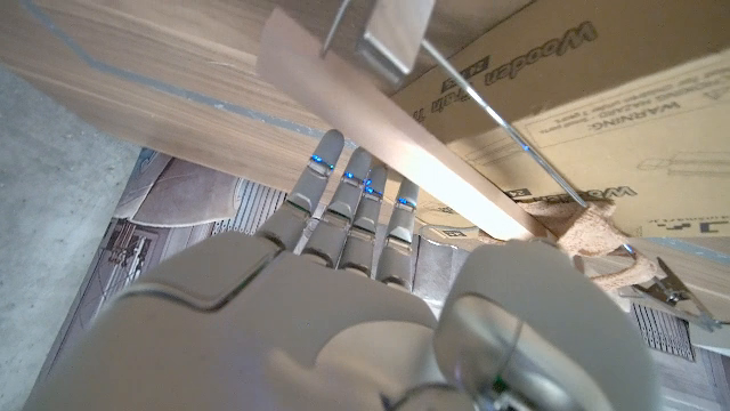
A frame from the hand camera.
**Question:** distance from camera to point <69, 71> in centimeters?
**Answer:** 33.6 cm

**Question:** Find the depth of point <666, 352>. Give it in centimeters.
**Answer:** 52.3 cm

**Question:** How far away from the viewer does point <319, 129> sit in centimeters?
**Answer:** 29.4 cm

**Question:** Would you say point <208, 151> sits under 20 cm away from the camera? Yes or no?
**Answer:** no

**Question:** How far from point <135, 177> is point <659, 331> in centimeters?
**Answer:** 115.5 cm

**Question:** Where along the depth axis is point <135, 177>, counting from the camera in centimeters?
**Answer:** 54.2 cm

